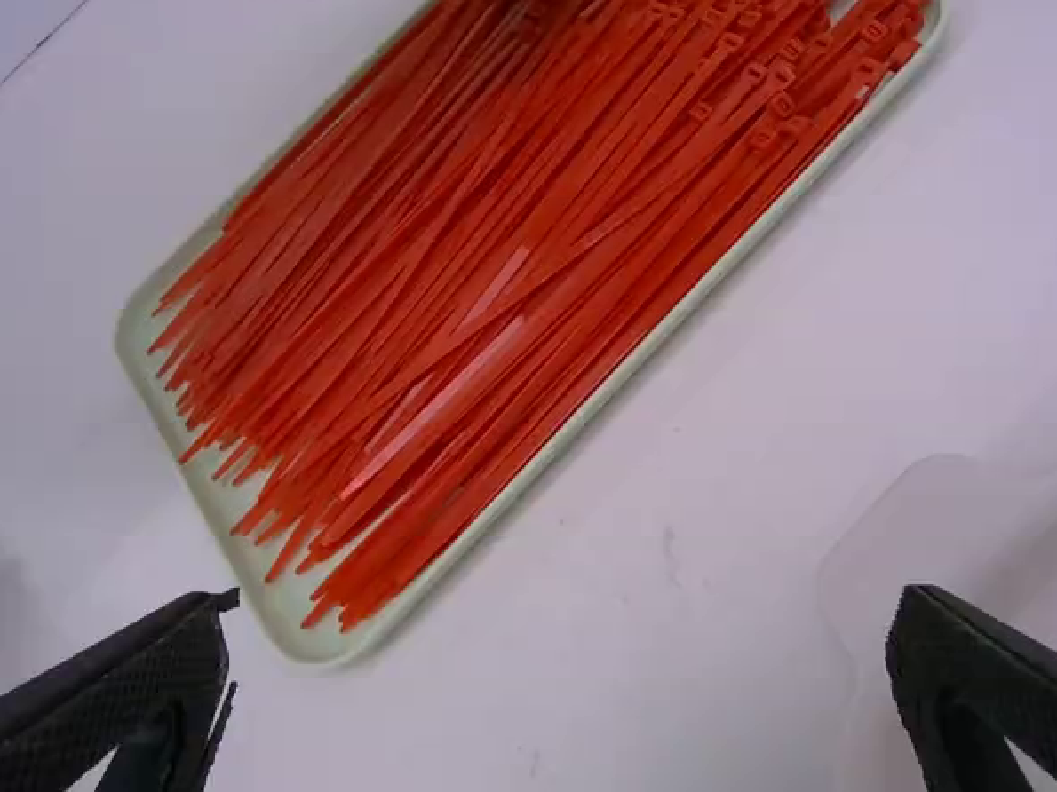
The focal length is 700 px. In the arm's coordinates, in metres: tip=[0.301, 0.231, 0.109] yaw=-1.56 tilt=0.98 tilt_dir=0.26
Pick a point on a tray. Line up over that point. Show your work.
Tray: pixel (325, 636)
Going straight down, the gripper lands at: (729, 687)
Error right in the picture ~ -0.152 m
Error up in the picture ~ 0.022 m
Picture right, in the arm's axes = (cos(yaw), sin(yaw)) = (cos(-1.56), sin(-1.56)) = (0.011, -1.000)
Picture up, in the arm's axes = (-sin(yaw), cos(yaw)) = (1.000, 0.011)
Move = error right * picture right + error up * picture up = -0.152 * (0.011, -1.000) + 0.022 * (1.000, 0.011) = (0.020, 0.152) m
New position = tip + move = (0.301, 0.231) + (0.020, 0.152) = (0.321, 0.383) m
Distance to move = sqrt(0.020**2 + 0.152**2) = 0.153 m
Lined up already (within 0.02 m)? 0.153 >= 0.02, so no
